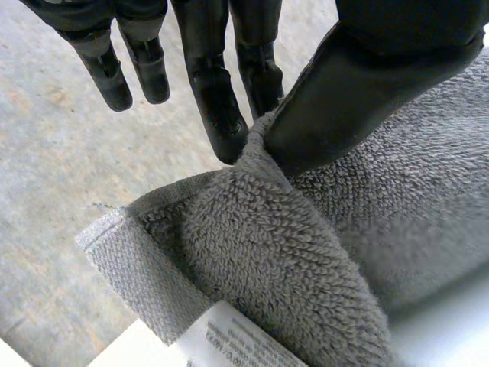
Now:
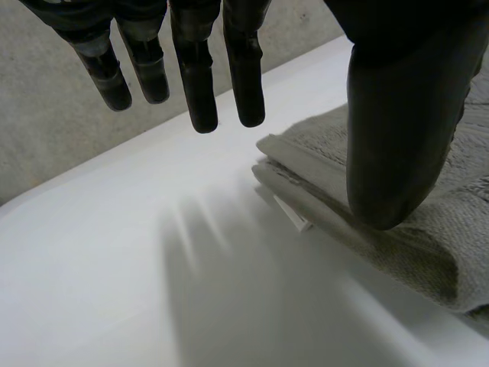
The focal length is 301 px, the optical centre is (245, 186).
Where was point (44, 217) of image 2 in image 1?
out of view
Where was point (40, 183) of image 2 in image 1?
[108, 345]
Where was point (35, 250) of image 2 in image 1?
out of view
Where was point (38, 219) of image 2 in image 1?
out of view
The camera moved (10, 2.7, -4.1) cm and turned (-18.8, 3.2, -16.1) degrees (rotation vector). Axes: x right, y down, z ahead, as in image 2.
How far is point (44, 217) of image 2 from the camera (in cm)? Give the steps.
In image 1: out of view, so can't triangulate
Depth ~ 40.9 cm
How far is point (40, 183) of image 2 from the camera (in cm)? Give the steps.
In image 1: (108, 345)
Lens distortion: small
Without the rotation = (108, 345) rotated by (18.8, -3.2, 16.1) degrees = (77, 196)
Parallax in x = 77 - 40 = 37 px
Pixels from centre = 77 - 245 = -168 px
Depth = (focal length * move right - pixels from centre * move ahead) / parallax = (301 * 10 - (-168) * (-4.1)) / 37 = (3010 - 688.8) / 37 = 2321.2 / 37 = 62.7 cm
